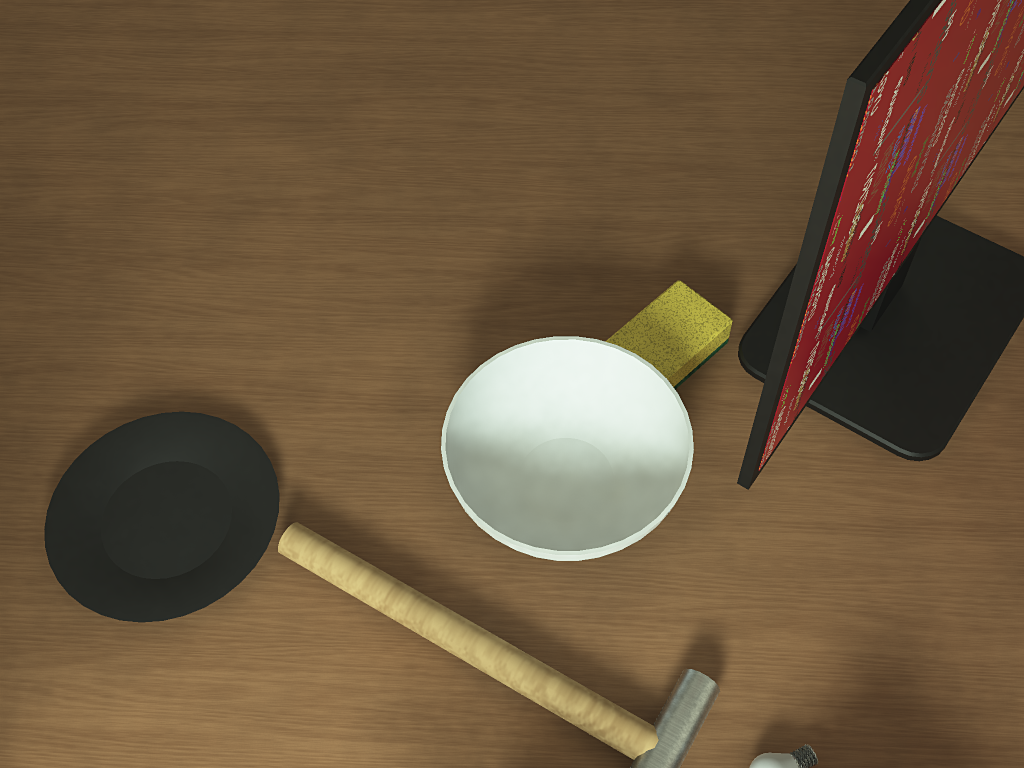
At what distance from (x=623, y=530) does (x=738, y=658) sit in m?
0.12

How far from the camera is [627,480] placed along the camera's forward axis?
891 millimetres

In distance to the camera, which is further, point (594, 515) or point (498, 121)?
point (498, 121)

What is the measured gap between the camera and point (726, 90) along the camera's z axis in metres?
1.11

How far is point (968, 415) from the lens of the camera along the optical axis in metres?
0.92

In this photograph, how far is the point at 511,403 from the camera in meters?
0.91

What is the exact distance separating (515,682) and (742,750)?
15.2 centimetres

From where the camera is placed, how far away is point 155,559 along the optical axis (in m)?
0.87

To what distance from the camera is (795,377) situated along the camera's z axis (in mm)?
675

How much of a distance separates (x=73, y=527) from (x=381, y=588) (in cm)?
23.2

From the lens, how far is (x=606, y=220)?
103.0cm

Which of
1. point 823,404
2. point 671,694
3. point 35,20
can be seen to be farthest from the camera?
point 35,20

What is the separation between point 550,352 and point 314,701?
0.29m

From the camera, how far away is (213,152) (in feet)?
3.56

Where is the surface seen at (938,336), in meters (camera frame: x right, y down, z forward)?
(0.328, -0.037, 0.947)

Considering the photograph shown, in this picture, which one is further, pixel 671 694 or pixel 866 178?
pixel 671 694

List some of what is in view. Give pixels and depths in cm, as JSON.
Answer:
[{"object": "plate", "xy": [161, 517], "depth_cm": 88.7}, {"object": "monitor", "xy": [873, 227], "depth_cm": 64.4}]

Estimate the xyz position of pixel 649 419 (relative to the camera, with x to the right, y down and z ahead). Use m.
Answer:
(0.100, 0.026, 0.893)
